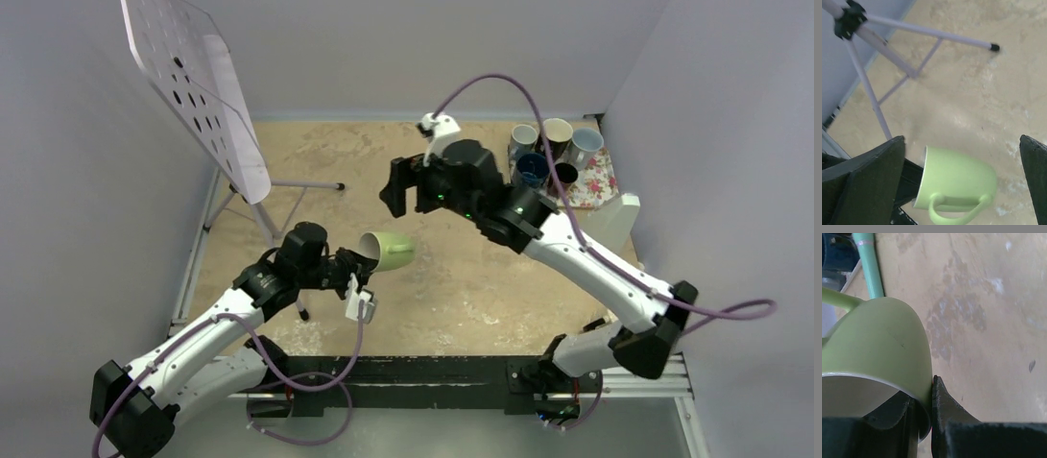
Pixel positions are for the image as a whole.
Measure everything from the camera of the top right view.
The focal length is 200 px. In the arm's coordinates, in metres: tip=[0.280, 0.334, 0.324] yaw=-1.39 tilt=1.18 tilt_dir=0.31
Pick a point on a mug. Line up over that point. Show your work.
Mug: at (960, 177)
Spot straight below the gripper: (993, 168)
Error right in the image ≈ -0.034 m
Error up in the image ≈ -0.013 m
Image right, in the arm's axes = (cos(yaw), sin(yaw)) = (cos(-1.39), sin(-1.39)) = (0.180, -0.984)
Image up, in the arm's axes = (-sin(yaw), cos(yaw)) = (0.984, 0.180)
Move = error right × image right + error up × image up = -0.034 × (0.180, -0.984) + (-0.013) × (0.984, 0.180) = (-0.019, 0.031) m
New position = tip + move = (0.280, 0.334) + (-0.019, 0.031) = (0.261, 0.365) m
Length of the move = √((-0.019)² + 0.031²) = 0.036 m
Lined up before moving (within 0.02 m)? 0.036 ≥ 0.02, so no
